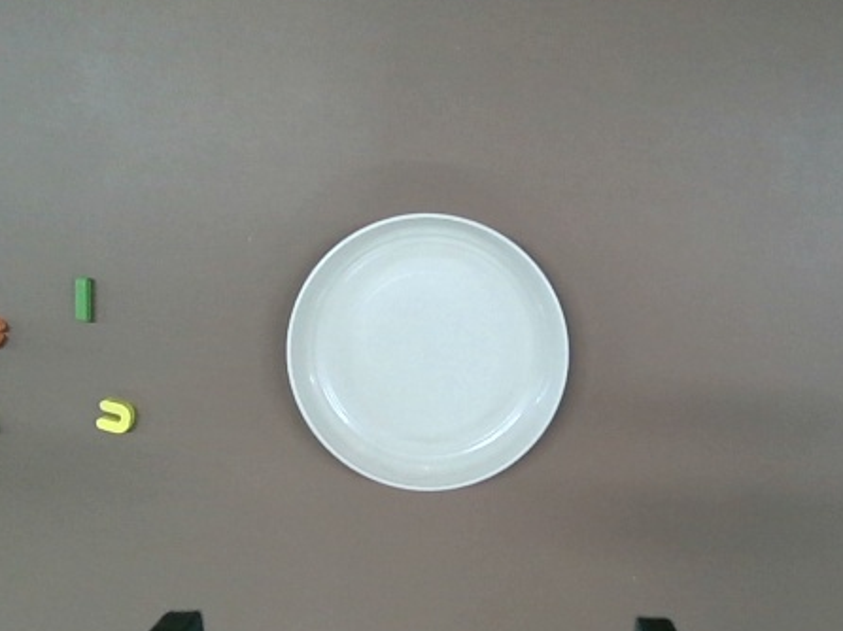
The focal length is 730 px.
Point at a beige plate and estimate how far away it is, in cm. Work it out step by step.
Pixel: (430, 348)
Opposite edges: (286, 352), (569, 352)
Size in the image = 569 − 286 = 283 px
Real size ≈ 20.0 cm
Depth = focal length × real size ÷ size in the image = 730 × 20.0 ÷ 283 = 51.6 cm
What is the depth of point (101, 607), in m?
0.577
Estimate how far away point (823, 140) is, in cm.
51.5
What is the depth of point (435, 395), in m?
0.542
